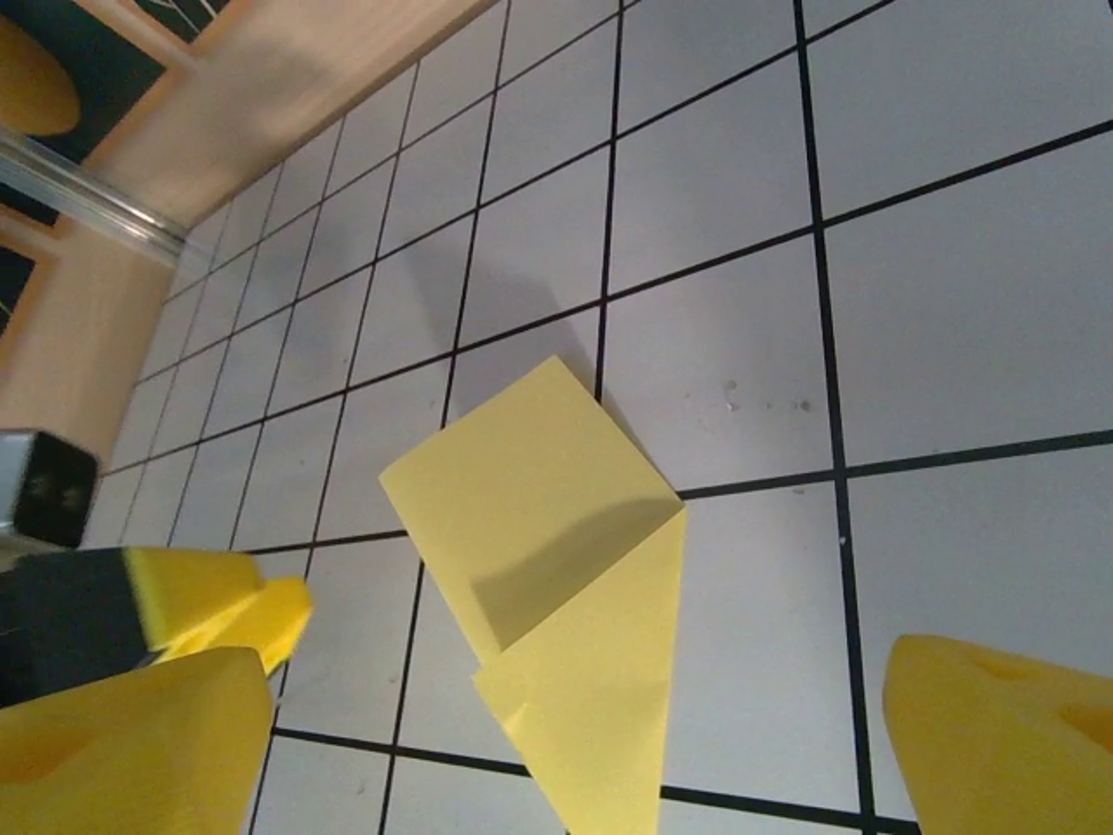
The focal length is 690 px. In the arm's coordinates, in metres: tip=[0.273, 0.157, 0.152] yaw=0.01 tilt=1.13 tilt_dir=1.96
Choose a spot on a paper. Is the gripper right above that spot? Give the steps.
Paper: at (557, 557)
Going straight down, the gripper lands at: (885, 748)
Error right in the image ~ -0.101 m
Error up in the image ~ 0.075 m
Image right, in the arm's axes = (cos(yaw), sin(yaw)) = (cos(0.01), sin(0.01)) = (1.000, 0.010)
Image up, in the arm's axes = (-sin(yaw), cos(yaw)) = (-0.010, 1.000)
Move = error right * image right + error up * image up = -0.101 * (1.000, 0.010) + 0.075 * (-0.010, 1.000) = (-0.102, 0.074) m
New position = tip + move = (0.273, 0.157) + (-0.102, 0.074) = (0.171, 0.231) m
Length of the move = sqrt((-0.102)**2 + 0.074**2) = 0.126 m
Lined up (within 0.02 m)? 0.126 >= 0.02, so no
